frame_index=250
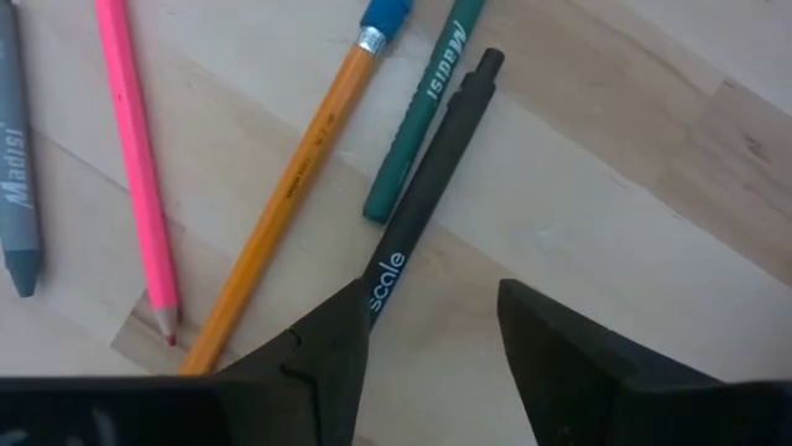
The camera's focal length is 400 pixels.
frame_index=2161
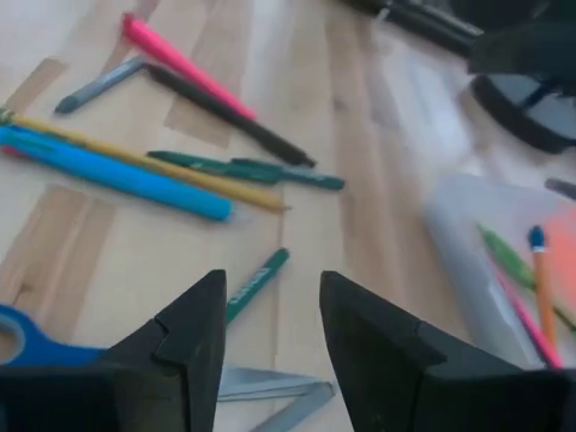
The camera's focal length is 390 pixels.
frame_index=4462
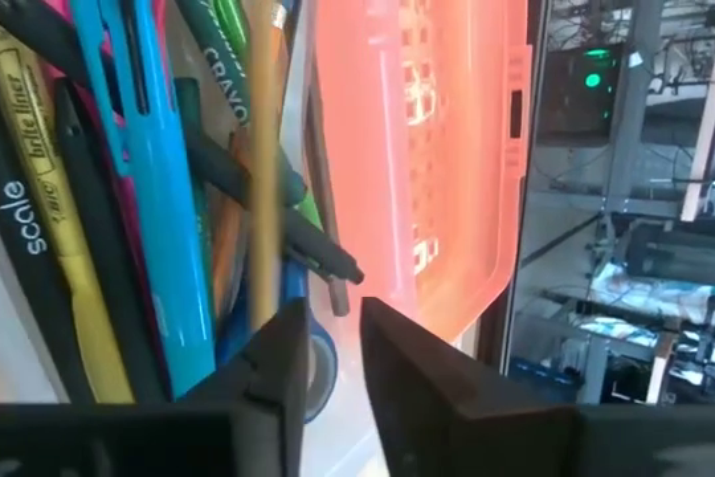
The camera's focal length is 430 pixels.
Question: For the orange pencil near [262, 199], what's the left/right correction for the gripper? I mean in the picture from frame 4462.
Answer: 0.8 in left

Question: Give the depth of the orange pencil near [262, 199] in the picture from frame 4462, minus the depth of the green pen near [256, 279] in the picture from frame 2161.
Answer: -3.1 in

